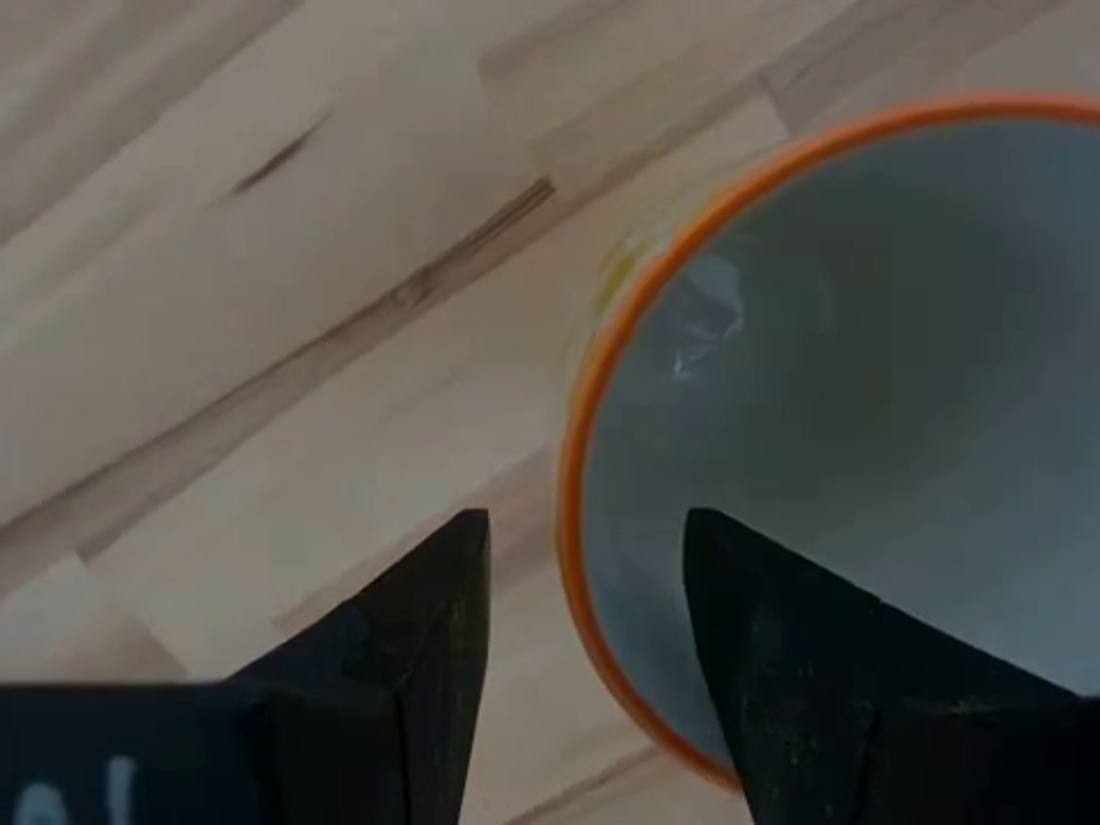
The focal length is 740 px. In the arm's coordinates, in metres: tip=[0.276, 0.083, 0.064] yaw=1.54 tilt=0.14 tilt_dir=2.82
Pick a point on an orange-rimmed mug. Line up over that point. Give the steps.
Orange-rimmed mug: at (915, 358)
Spot straight below the gripper: (558, 428)
Error right in the image ≈ 0.077 m
Error up in the image ≈ 0.021 m
Image right, in the arm's axes = (cos(yaw), sin(yaw)) = (cos(1.54), sin(1.54)) = (0.031, 1.000)
Image up, in the arm's axes = (-sin(yaw), cos(yaw)) = (-1.000, 0.031)
Move = error right × image right + error up × image up = 0.077 × (0.031, 1.000) + 0.021 × (-1.000, 0.031) = (-0.019, 0.078) m
Goal = tip + move = (0.276, 0.083) + (-0.019, 0.078) = (0.257, 0.161) m
Length of the move = √((-0.019)² + 0.078²) = 0.080 m
Lined up already (within 0.02 m)? 0.080 ≥ 0.02, so no
